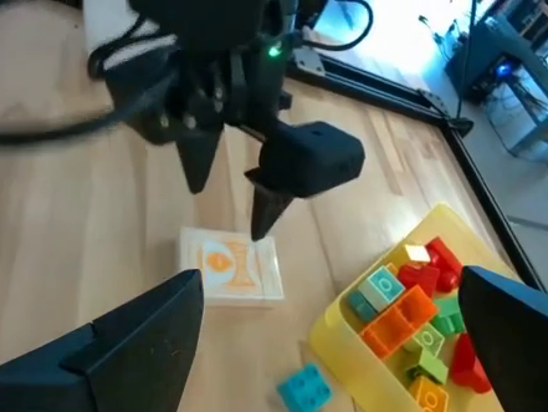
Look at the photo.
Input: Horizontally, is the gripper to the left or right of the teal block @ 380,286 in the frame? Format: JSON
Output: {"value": "left"}
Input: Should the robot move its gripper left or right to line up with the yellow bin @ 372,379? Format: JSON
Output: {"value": "right"}
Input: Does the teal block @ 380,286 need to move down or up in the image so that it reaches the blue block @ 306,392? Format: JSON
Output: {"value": "down"}
